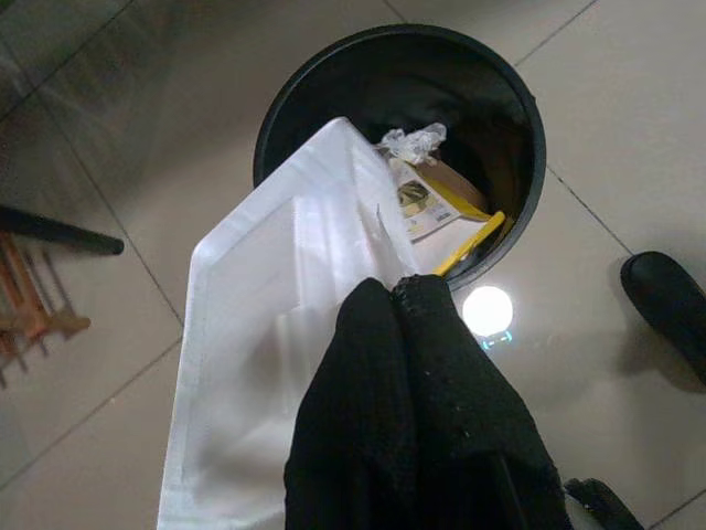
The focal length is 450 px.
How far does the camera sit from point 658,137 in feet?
1.959

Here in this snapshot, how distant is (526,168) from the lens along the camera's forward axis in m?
0.381

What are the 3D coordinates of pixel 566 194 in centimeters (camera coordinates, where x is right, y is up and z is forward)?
(28.3, 9.2, 60.6)

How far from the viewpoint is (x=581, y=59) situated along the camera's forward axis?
63.0cm

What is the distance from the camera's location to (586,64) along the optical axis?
2.059 feet

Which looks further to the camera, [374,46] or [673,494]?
[673,494]

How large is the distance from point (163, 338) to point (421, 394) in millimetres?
707

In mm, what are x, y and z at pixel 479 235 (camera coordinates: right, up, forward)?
(117, 26, 433)

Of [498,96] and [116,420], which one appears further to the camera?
[116,420]

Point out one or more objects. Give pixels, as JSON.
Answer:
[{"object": "white foam container", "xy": [266, 320]}]

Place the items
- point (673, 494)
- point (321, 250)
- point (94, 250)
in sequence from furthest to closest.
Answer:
point (94, 250), point (673, 494), point (321, 250)

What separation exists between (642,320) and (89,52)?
3.282 feet

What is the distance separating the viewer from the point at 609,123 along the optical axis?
24.05 inches

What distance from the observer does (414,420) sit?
0.203 feet

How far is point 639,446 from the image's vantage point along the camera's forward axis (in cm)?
54.8

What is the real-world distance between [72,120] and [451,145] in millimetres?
680

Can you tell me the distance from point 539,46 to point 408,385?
27.98 inches

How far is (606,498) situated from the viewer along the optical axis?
52.6 cm
